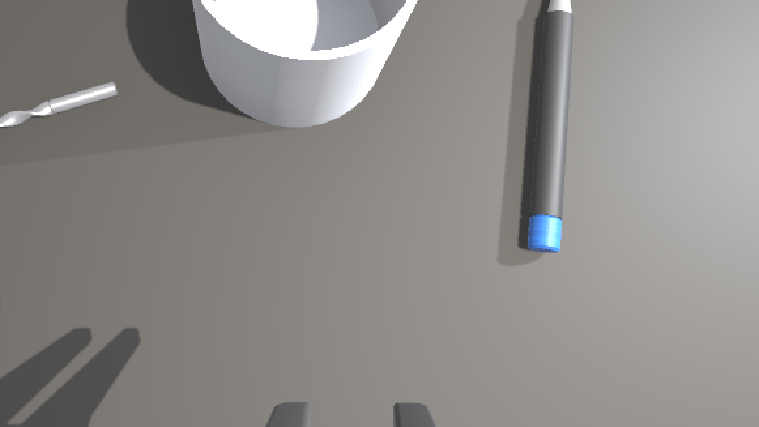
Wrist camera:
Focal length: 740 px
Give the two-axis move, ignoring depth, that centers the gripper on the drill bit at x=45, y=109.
Lining up the fingers on the drill bit at x=45, y=109 means moving them 0.121 m left and 0.003 m up.
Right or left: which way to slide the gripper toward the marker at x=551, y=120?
Horizontally, the marker at x=551, y=120 is offset from the gripper to the right.
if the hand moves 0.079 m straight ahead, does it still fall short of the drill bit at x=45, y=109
yes
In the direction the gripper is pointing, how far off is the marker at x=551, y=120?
Projected onto the approach axis, the distance from the fingertips to the marker at x=551, y=120 comes to 0.204 m.
